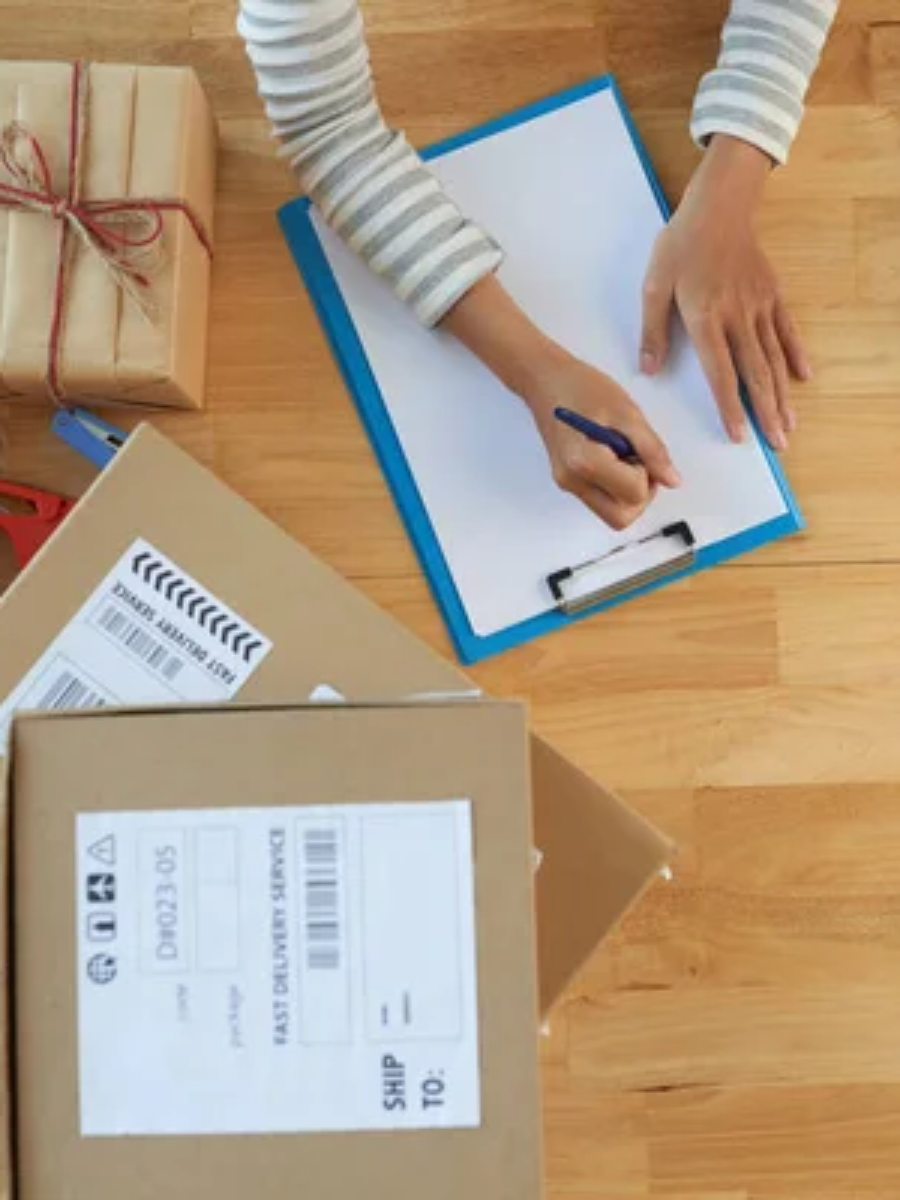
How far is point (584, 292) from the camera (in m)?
0.777
